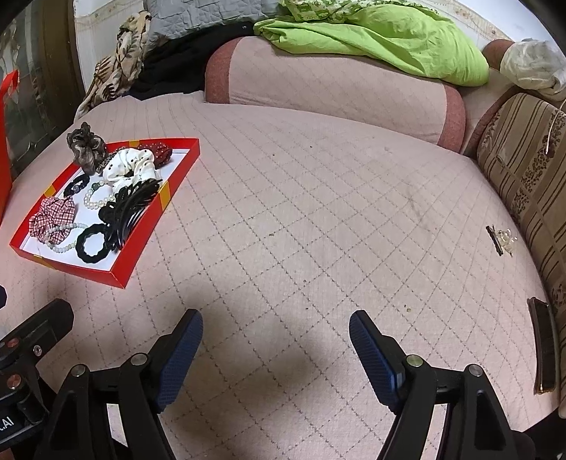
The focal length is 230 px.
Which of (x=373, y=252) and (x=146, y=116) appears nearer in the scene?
(x=373, y=252)

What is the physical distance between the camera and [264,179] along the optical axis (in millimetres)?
327

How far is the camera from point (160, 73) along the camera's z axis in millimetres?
571

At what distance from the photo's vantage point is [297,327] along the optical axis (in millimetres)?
187

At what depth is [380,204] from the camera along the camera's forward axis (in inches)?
12.36

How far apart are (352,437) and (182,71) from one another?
0.909 metres

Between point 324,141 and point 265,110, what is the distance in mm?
207

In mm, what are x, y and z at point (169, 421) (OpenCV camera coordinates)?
(-89, 148, 119)

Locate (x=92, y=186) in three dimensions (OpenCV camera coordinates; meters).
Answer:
(-0.296, -0.077, 0.271)

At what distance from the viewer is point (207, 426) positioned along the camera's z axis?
0.402ft

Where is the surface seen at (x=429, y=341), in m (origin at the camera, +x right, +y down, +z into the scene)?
(0.147, 0.106, 0.178)

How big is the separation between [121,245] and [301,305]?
184mm

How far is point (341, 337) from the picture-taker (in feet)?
0.597

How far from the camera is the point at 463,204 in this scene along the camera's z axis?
0.346 metres

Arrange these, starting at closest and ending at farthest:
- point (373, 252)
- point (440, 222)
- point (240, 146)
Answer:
1. point (373, 252)
2. point (440, 222)
3. point (240, 146)

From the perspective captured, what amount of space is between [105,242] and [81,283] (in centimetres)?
6.1

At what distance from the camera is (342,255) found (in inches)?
9.69

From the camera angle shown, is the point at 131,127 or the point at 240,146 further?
the point at 131,127

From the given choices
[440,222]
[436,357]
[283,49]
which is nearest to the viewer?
[436,357]

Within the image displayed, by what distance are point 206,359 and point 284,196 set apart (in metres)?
0.218

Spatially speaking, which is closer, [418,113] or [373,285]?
[373,285]

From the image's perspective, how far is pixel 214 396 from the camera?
5.47 inches

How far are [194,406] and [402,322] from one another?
0.201m
